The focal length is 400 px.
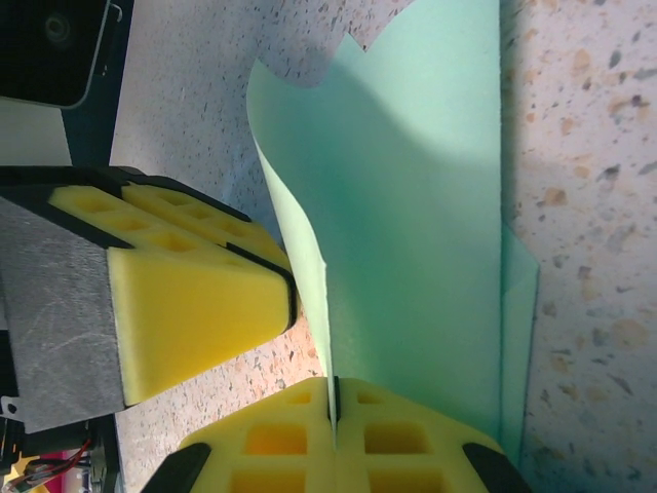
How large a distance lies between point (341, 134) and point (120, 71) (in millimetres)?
576

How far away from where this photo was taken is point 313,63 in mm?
139

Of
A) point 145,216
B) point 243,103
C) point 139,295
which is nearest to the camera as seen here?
point 139,295

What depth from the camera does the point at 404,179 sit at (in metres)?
0.096

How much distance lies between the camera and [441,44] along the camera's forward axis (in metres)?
0.089

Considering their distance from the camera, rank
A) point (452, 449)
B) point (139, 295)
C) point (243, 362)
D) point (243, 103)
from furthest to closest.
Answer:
point (243, 103)
point (243, 362)
point (139, 295)
point (452, 449)

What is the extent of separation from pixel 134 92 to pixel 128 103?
0.036 metres

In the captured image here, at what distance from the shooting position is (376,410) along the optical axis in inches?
2.89

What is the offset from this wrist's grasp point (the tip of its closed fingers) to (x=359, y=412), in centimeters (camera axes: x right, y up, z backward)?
(0.4, 0.5, 2.1)

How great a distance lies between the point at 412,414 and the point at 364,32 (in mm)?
104

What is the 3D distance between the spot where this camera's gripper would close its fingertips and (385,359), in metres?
0.015

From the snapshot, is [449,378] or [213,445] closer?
[213,445]

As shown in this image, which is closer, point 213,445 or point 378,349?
point 213,445

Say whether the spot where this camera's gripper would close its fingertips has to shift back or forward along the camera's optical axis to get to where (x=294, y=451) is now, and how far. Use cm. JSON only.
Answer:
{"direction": "back", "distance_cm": 2.2}

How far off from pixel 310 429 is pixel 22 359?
71 millimetres

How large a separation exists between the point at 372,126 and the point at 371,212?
2.3 cm

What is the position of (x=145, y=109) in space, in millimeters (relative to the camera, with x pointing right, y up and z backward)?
(-179, 137, -387)

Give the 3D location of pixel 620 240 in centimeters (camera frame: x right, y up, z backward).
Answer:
(4.5, 0.2, -6.1)

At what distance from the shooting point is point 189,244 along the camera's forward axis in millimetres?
96

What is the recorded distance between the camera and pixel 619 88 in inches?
2.48

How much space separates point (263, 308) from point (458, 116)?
0.061m

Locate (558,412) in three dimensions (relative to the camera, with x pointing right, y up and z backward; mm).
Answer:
(38, -27, -66)

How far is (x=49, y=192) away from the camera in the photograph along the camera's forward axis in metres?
0.095

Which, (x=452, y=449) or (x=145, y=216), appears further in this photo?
(x=145, y=216)

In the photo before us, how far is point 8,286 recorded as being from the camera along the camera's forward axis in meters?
0.087

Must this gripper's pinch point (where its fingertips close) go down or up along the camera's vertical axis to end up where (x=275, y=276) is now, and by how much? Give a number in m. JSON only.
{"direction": "up", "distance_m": 0.028}

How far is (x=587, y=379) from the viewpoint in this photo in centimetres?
6.3
